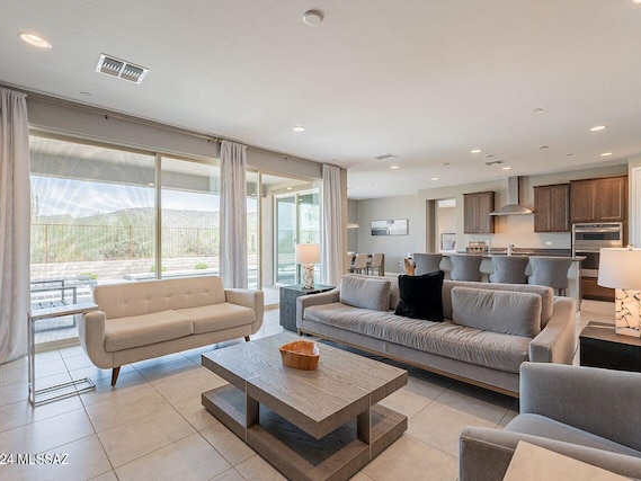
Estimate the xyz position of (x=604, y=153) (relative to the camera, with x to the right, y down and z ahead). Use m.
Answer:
(5.07, -1.55, 5.63)

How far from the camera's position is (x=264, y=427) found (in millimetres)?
2059

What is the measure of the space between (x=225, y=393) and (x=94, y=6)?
2.81 metres

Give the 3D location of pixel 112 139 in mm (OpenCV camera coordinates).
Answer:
(-2564, -1250, 4123)

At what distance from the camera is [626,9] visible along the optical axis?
2.09m

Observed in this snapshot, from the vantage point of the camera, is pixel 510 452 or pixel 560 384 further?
pixel 560 384

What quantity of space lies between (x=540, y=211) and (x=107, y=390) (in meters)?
8.52

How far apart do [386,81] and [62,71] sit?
118 inches

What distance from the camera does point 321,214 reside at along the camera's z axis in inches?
260

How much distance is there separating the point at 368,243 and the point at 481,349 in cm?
975

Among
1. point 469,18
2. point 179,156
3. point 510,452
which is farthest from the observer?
point 179,156

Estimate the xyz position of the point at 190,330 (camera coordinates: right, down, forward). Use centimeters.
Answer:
(-127, 89, 326)

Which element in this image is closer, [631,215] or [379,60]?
[379,60]

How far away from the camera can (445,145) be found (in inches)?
207

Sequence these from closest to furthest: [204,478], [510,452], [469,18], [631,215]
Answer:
[510,452]
[204,478]
[469,18]
[631,215]

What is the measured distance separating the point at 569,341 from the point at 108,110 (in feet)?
17.4

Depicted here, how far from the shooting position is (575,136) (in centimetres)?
469

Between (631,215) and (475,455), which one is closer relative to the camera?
(475,455)

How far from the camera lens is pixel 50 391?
2753mm

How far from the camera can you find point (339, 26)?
2327 mm

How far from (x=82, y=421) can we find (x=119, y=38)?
2.80 metres

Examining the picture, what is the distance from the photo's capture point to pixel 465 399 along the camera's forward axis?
99.0 inches

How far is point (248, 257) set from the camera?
558 centimetres
